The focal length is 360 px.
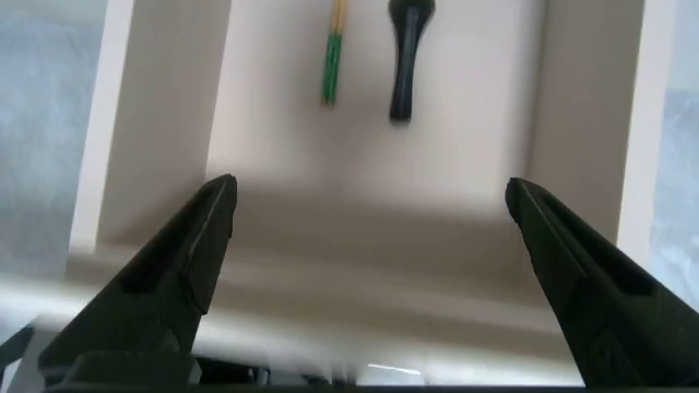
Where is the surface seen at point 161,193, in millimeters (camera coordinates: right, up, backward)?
(-156, -1, -301)

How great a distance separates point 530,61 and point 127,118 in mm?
358

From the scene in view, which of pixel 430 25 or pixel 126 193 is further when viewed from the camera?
pixel 430 25

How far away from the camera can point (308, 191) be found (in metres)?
0.374

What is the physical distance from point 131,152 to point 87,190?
0.039 metres

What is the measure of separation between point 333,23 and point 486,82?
167 mm

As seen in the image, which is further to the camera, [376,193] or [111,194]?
[376,193]

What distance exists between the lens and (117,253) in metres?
0.249

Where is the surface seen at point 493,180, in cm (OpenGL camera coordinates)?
(14.7, 1.2, -35.8)

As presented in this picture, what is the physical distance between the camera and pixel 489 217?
0.359 metres

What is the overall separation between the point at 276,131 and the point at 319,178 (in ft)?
0.219

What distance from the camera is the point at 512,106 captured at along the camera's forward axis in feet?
1.161

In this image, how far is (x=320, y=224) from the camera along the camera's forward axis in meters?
0.372

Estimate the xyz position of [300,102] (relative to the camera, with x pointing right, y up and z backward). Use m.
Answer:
(-0.048, 0.095, -0.375)

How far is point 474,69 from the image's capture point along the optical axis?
35.9cm

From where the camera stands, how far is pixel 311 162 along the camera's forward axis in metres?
0.374

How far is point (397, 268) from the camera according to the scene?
0.364 m

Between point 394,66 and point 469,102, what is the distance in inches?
3.30

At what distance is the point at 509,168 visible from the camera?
355 mm

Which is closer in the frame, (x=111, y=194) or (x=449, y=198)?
(x=111, y=194)

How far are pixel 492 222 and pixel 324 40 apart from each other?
0.253 metres
